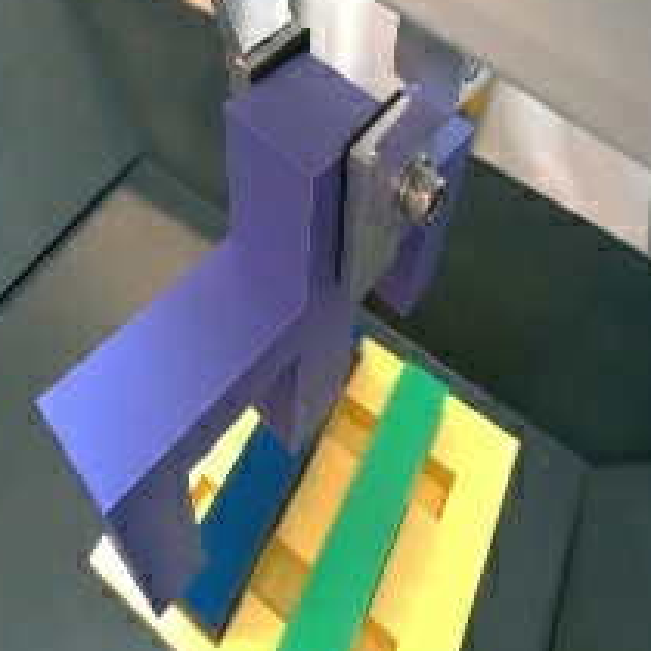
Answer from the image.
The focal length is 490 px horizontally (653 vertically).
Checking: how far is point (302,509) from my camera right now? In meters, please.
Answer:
approximately 0.345 m
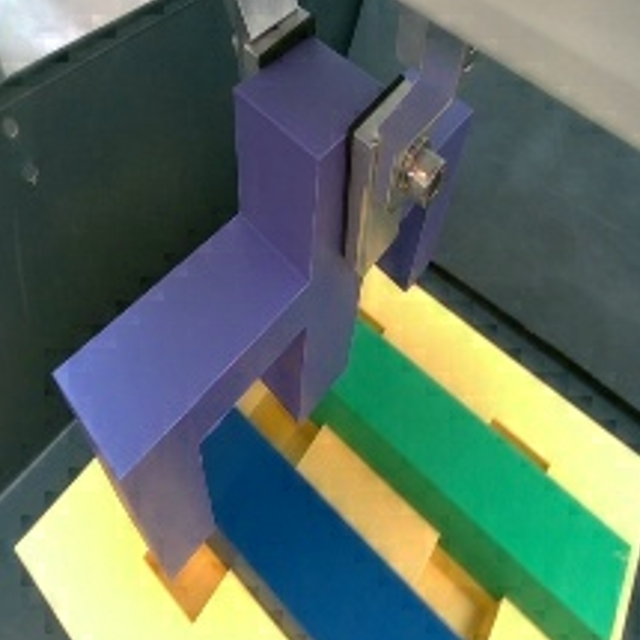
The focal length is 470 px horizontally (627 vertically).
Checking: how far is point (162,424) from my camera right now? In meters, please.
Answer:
approximately 0.106 m
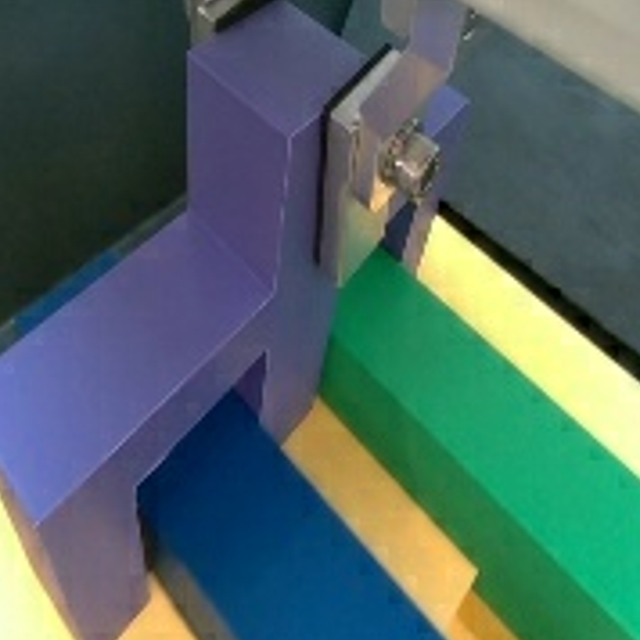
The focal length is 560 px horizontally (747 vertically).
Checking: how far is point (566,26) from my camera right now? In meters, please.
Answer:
approximately 0.073 m
